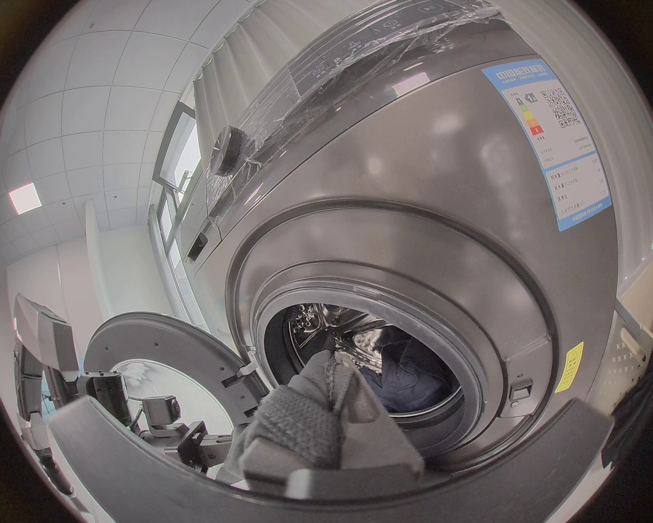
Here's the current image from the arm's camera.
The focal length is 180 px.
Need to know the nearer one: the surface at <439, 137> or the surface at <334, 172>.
That would be the surface at <439, 137>.

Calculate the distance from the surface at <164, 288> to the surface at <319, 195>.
Close to 3946 mm.

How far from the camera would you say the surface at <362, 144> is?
104 mm or so.

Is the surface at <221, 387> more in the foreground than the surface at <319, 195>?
No.

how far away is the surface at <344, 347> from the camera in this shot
The depth is 566 mm.

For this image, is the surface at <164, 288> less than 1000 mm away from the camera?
No.

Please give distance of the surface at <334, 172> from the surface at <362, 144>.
I'd say 27 mm.

